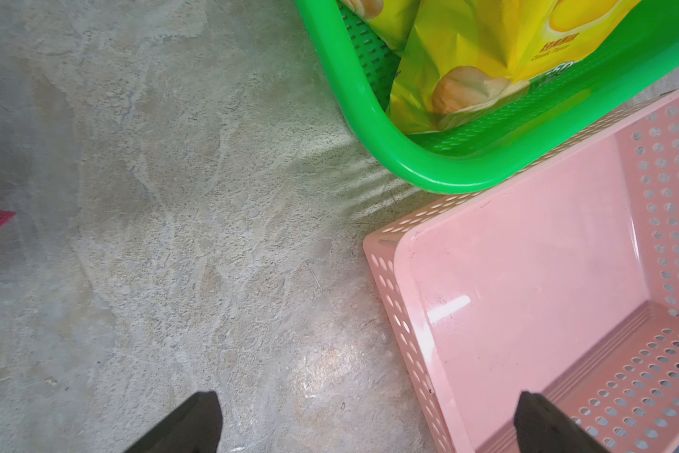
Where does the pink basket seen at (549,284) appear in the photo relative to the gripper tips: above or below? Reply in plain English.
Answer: In the photo, the pink basket seen at (549,284) is above the gripper tips.
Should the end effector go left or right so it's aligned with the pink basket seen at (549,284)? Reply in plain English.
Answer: With respect to the fingers, the pink basket is located on the right.
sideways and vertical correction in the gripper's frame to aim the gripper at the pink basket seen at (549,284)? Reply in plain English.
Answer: The sideways and vertical offset from the gripper's axis to the pink basket seen at (549,284) is 17.3 centimeters right and 10.5 centimeters down.
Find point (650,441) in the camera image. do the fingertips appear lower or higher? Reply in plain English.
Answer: The fingertips are higher in the camera image.
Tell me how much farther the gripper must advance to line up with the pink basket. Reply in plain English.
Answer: Projected onto the approach axis, the distance from the fingertips to the pink basket comes to 18.8 centimeters.
